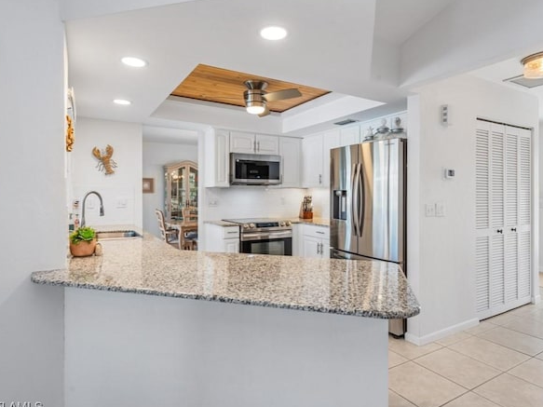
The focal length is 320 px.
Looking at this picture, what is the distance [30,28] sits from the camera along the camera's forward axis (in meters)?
1.43

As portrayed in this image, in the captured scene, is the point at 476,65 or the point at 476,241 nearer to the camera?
the point at 476,65

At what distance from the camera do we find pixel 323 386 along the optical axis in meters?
1.32

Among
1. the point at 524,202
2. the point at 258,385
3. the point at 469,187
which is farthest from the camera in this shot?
the point at 524,202

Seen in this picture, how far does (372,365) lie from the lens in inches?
51.4

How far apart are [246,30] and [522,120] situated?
356 cm

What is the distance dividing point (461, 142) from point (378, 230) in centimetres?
115

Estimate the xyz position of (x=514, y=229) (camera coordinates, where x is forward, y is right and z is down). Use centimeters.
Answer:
(363, 270, 29)

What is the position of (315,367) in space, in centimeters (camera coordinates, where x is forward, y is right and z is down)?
(132, 18, 66)

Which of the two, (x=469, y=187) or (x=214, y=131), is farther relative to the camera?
(x=214, y=131)

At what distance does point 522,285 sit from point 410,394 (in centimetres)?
254

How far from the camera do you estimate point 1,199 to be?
4.59 feet

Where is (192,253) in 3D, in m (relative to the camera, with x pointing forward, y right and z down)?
(1.94, -0.47, 0.30)

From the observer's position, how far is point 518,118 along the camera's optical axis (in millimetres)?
3584

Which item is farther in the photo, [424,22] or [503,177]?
[503,177]

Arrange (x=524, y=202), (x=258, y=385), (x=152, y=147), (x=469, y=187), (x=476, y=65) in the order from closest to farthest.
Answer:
(x=258, y=385) < (x=476, y=65) < (x=469, y=187) < (x=524, y=202) < (x=152, y=147)

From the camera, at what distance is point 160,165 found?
23.4 ft

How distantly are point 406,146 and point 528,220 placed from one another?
2.14 m

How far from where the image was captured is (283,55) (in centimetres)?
199

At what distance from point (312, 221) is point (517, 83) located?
284 centimetres

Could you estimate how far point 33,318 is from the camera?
4.83 feet

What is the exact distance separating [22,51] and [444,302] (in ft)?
11.4

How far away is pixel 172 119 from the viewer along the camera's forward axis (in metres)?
3.77
